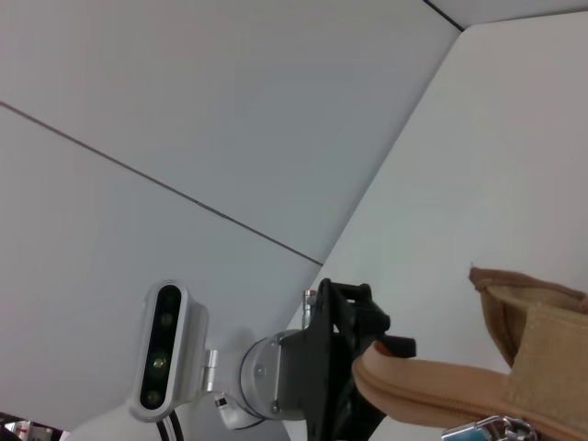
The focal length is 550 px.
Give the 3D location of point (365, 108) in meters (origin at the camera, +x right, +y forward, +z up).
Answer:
(0.094, 0.803, 0.163)

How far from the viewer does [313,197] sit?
32.14 inches

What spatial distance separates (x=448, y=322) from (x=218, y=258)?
0.36m

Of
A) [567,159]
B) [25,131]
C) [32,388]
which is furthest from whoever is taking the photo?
[32,388]

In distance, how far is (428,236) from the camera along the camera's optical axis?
2.127 feet

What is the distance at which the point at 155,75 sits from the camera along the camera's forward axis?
0.71 metres

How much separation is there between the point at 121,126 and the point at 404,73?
400 millimetres

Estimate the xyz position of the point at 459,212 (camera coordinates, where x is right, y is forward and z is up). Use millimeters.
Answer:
(177, 618, 10)

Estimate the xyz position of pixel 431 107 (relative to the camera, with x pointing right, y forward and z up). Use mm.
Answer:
(182, 775, 159)

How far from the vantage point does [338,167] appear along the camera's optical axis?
815mm

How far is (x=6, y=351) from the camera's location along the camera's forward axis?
74.7cm

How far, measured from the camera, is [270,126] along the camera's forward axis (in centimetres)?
76.9

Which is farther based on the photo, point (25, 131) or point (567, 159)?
point (25, 131)

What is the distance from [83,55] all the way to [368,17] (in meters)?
0.38

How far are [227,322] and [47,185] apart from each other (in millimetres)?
312

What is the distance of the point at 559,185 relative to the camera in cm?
51.4

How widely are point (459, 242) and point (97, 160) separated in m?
0.46

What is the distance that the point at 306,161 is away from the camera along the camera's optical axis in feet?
2.62

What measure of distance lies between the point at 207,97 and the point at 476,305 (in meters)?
0.43

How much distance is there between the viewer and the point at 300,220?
0.82 m

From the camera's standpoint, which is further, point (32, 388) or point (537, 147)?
point (32, 388)

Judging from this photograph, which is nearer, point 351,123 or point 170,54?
point 170,54

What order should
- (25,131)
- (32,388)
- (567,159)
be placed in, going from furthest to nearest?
(32,388) → (25,131) → (567,159)
